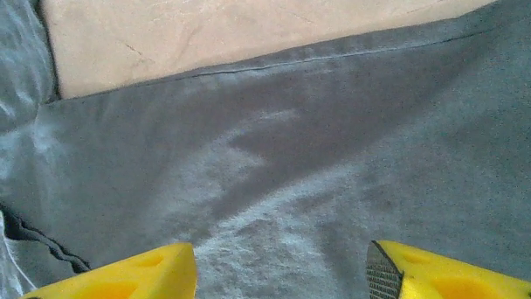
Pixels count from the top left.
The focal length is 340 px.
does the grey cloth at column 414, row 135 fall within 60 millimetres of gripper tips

nope

